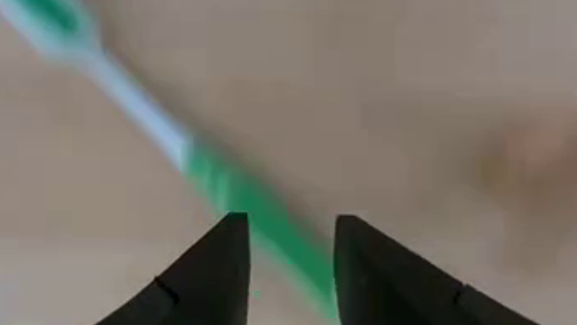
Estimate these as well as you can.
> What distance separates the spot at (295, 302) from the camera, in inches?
Looks like 6 in.
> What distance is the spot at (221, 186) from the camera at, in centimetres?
14 cm from the camera.
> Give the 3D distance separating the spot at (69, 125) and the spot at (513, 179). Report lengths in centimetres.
Straight line: 11 cm.
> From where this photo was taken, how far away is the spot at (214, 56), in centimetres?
13 cm or so.
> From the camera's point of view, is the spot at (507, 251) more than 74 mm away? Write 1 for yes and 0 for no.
1
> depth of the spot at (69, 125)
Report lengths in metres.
Maybe 0.14 m.
